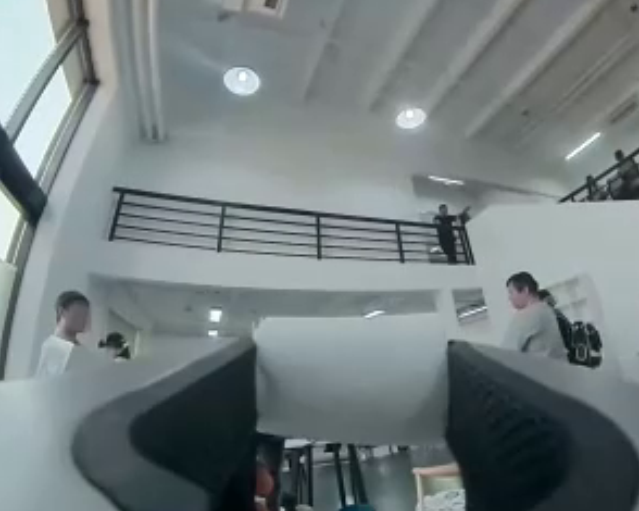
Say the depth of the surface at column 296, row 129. I'd estimate 6.033 m.
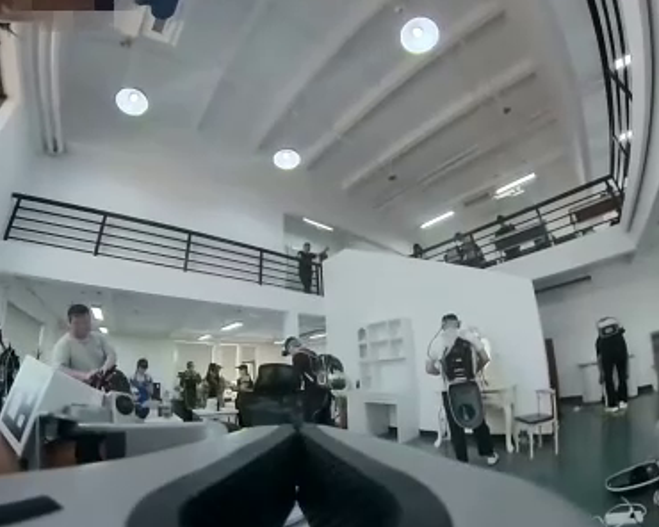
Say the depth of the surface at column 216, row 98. I'd estimate 4.808 m.
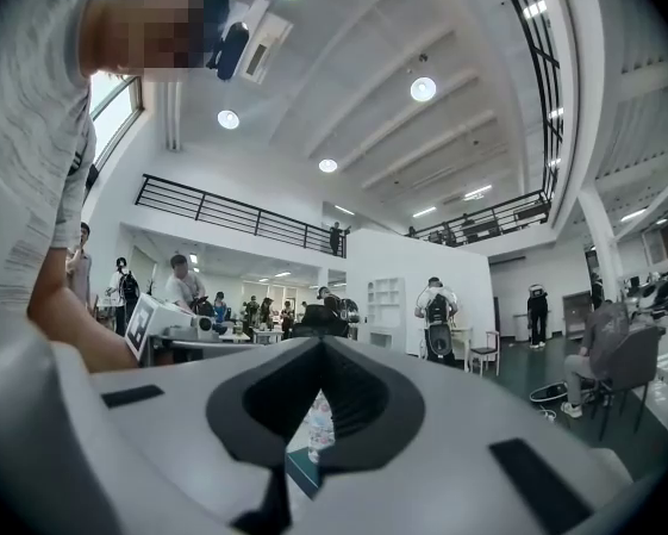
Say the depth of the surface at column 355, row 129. I'd estimate 4.688 m.
